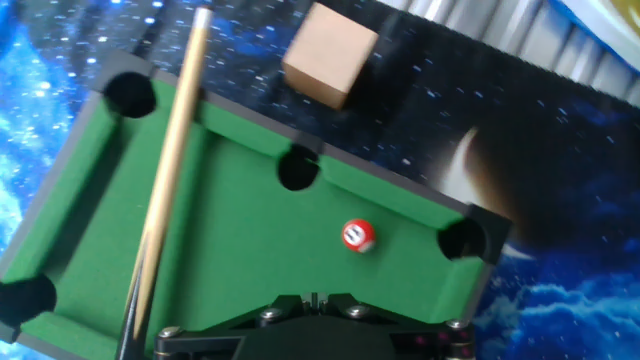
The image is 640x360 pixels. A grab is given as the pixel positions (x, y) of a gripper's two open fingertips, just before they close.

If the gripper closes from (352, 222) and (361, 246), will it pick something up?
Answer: No

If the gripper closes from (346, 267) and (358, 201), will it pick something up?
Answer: Yes

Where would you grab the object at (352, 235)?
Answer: [[347, 262], [365, 207]]

